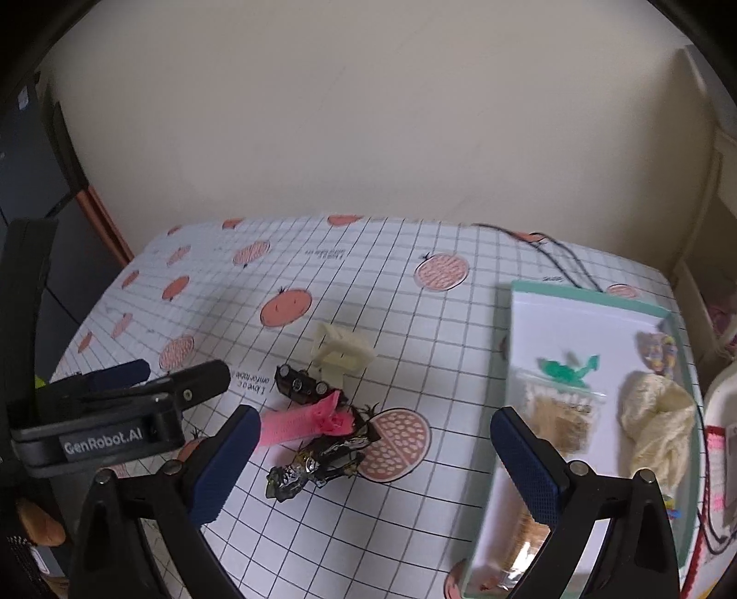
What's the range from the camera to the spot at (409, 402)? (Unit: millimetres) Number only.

244

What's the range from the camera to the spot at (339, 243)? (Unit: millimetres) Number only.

415

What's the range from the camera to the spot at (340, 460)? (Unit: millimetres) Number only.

201

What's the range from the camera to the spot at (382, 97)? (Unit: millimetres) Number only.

334

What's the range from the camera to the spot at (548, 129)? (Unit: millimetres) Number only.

276

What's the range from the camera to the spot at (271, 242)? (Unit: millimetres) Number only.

459

